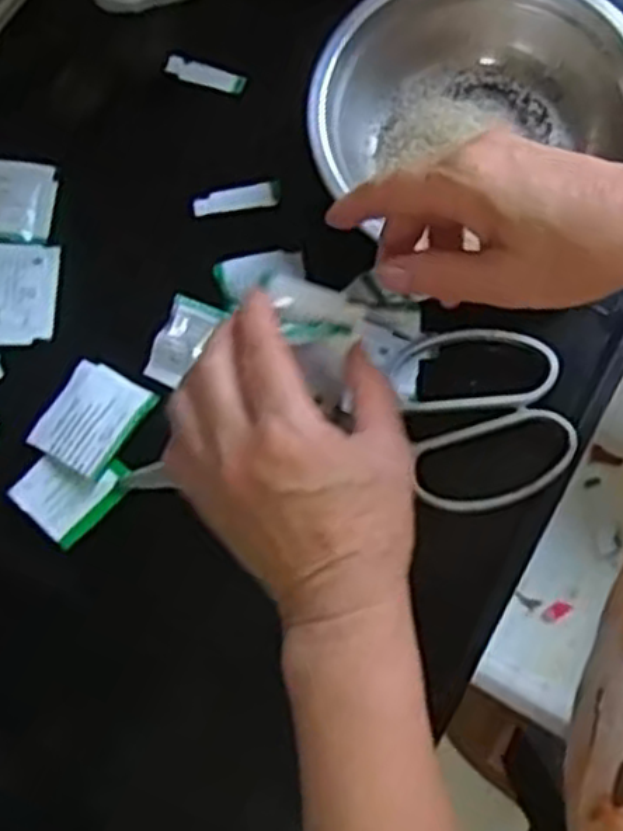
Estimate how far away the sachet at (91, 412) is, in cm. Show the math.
Edge pixels: (123, 375), (57, 464)
Actual span ≈ 5.8 cm
Apparent span = sqrt((123 - 57)^2 + (464 - 375)^2) = 111 px
Focal length ≈ 990 px
Distance = focal length * actual span / apparent span = 990 * 5.8 / 111 = 51.7 cm
